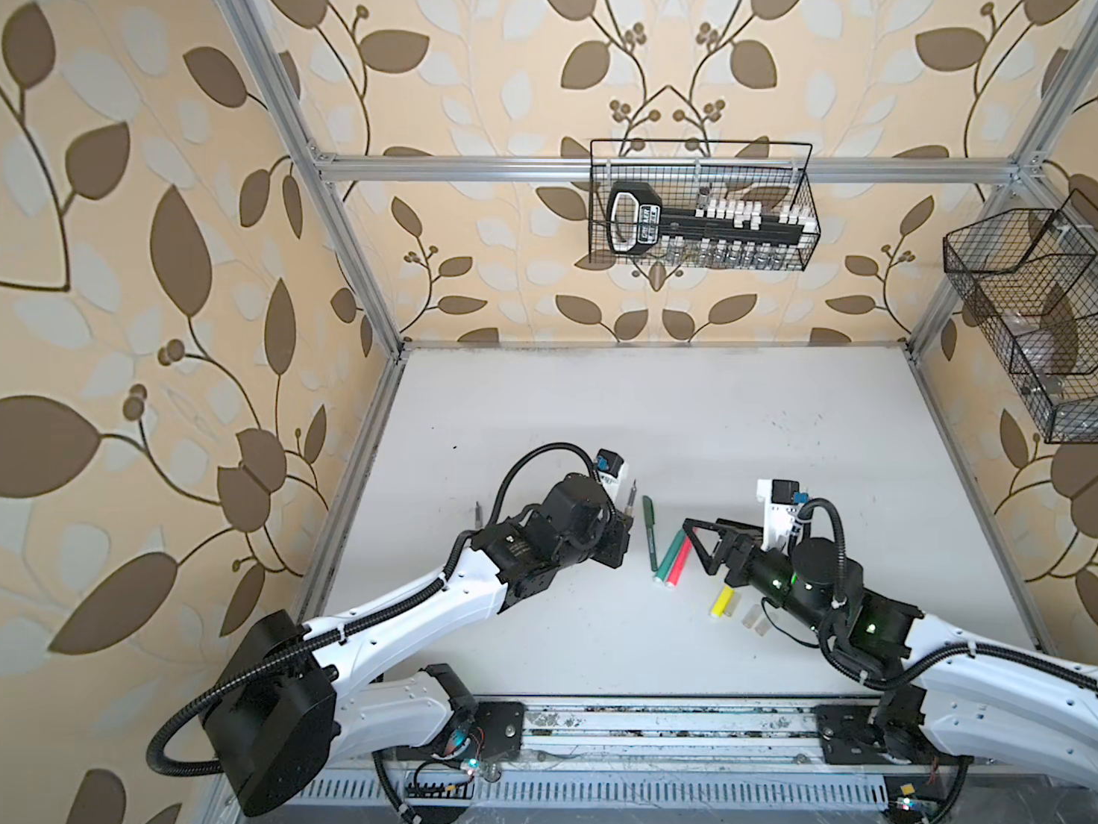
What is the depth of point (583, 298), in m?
1.163
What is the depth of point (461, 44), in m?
0.808
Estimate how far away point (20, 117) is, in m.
0.506
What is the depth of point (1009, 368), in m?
0.757
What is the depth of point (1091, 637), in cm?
80.5
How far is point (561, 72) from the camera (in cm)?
83.5
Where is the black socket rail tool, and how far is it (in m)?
(720, 231), 0.834 m
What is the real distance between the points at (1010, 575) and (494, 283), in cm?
109.5
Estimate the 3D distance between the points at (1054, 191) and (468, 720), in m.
1.145
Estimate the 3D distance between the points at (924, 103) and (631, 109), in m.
0.458
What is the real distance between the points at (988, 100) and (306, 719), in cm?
116.4
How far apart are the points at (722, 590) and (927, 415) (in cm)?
58.0
